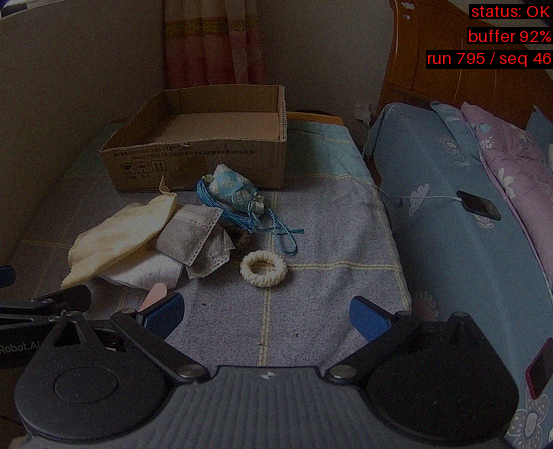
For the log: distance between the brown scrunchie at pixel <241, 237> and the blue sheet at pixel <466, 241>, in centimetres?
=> 53.9 cm
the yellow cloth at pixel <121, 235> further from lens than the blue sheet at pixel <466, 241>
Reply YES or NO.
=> NO
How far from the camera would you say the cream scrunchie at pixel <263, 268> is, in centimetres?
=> 26.7 cm
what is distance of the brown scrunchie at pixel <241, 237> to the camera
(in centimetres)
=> 27.4 cm
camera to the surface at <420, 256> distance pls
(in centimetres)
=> 67.1 cm
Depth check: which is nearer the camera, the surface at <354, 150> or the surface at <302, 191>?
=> The surface at <302, 191>
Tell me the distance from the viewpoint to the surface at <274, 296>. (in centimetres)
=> 24.9 cm
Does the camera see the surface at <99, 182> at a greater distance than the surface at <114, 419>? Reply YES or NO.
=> YES
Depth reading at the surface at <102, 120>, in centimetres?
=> 48.0 cm
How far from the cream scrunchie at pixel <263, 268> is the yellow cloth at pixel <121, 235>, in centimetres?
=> 15.7 cm
